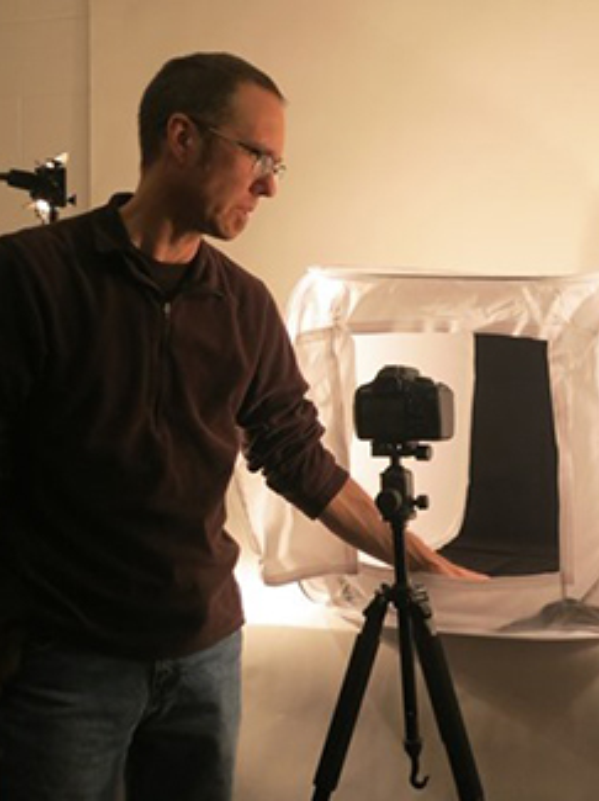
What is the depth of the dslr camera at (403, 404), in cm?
180.5
